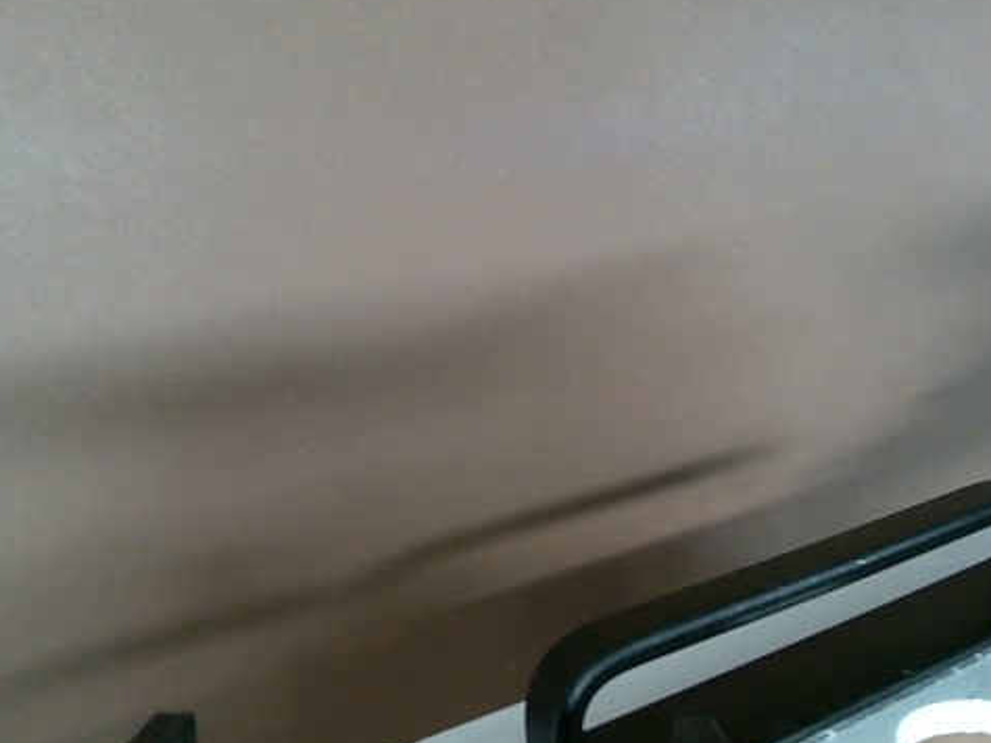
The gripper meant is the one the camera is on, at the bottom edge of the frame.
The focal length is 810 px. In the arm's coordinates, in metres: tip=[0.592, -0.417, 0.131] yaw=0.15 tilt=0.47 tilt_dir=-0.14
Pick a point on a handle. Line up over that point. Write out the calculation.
Handle: pixel (629, 639)
Where the gripper would land: (288, 533)
Gap right in the image ~ 0.040 m
Gap up in the image ~ 0.015 m (measured parallel to the ground, though from here the point appears below the landing spot)
Image right, in the arm's axes = (cos(yaw), sin(yaw)) = (cos(0.15), sin(0.15)) = (0.989, 0.149)
Image up, in the arm's axes = (-sin(yaw), cos(yaw)) = (-0.149, 0.989)
Move = gap right * image right + gap up * image up = 0.040 * (0.989, 0.149) + 0.015 * (-0.149, 0.989) = (0.037, 0.021) m
Goal = tip + move = (0.592, -0.417) + (0.037, 0.021) = (0.629, -0.396) m
Length of the move = sqrt(0.037**2 + 0.021**2) = 0.043 m
Lined up before moving (within 0.02 m)? 0.043 >= 0.02, so no
